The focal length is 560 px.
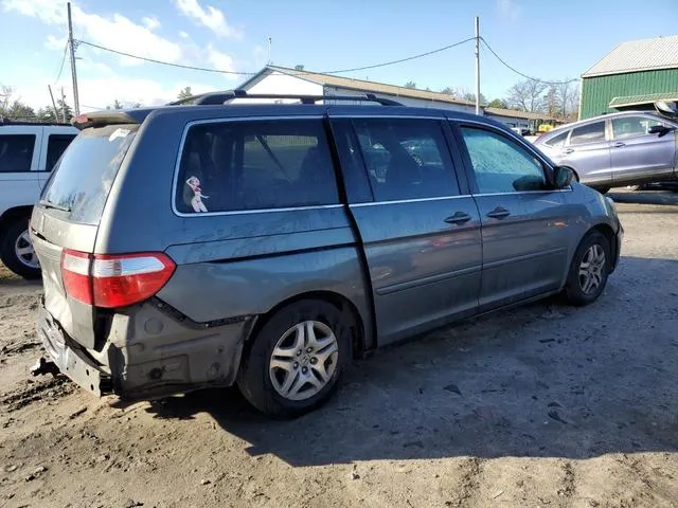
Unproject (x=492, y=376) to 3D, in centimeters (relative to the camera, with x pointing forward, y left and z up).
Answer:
(392, -108, -86)

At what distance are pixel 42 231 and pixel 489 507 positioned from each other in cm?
285

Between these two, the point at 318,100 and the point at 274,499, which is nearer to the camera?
the point at 274,499

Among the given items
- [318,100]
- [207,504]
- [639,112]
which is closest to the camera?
[207,504]

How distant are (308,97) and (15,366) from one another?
3.02 meters

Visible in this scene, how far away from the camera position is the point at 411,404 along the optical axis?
11.6ft

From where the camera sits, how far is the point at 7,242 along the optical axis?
7035mm

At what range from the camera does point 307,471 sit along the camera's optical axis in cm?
288

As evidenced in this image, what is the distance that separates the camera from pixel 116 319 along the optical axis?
2.71m

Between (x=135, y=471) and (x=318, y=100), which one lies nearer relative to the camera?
(x=135, y=471)

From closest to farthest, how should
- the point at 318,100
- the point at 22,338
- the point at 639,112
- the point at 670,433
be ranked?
the point at 670,433 → the point at 318,100 → the point at 22,338 → the point at 639,112

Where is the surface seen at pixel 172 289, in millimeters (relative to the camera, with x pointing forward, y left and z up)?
(2734, 820, -174)

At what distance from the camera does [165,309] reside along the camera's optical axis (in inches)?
108

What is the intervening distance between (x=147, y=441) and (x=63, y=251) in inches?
46.3

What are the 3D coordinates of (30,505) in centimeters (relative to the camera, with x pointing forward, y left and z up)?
(265, 147, -120)

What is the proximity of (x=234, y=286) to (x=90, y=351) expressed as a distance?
80cm

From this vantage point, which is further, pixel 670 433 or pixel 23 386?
pixel 23 386

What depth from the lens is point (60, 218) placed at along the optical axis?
121 inches

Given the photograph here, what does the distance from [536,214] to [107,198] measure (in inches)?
132

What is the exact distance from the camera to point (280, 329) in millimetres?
3160

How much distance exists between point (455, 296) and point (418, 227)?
0.67 metres

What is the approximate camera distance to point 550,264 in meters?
4.82

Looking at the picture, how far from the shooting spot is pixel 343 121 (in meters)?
3.63
